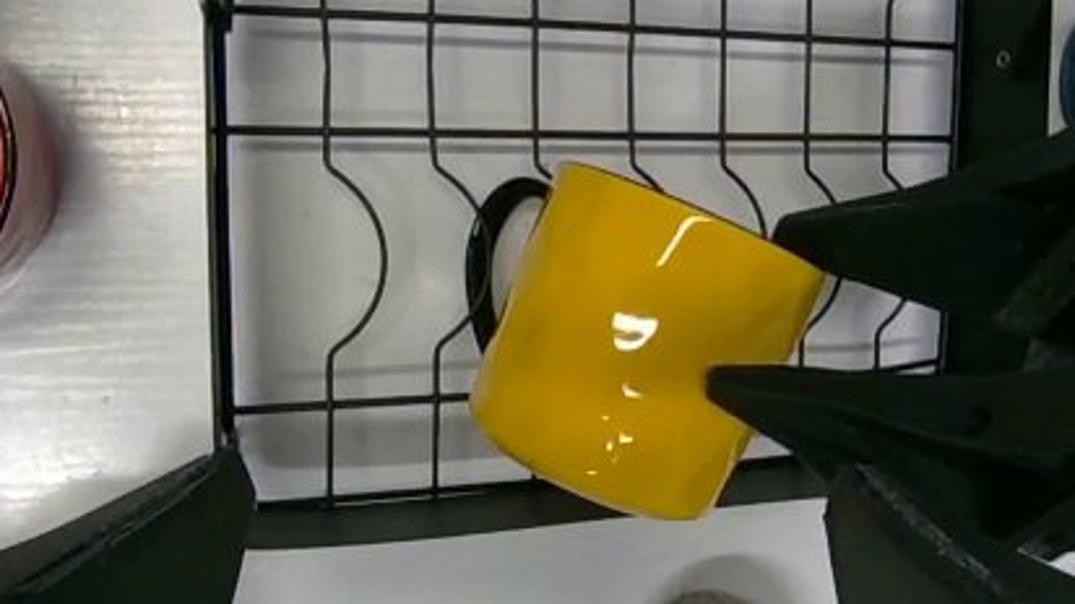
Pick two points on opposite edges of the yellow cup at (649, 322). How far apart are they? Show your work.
Actual size ≈ 8.4 cm
Opposite edges: (575, 490), (699, 211)
Apparent size = sqrt((699 - 575)^2 + (490 - 211)^2) = 305 px
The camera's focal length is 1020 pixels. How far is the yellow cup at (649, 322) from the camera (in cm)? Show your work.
Distance = focal length * actual size / apparent size = 1020 * 8.4 / 305 = 28.1 cm
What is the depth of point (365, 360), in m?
0.36
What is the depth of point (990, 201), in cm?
24.8
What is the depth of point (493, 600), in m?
0.39
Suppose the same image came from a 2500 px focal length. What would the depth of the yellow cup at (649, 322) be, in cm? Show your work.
Distance = focal length * actual size / apparent size = 2500 * 8.4 / 305 = 68.9 cm
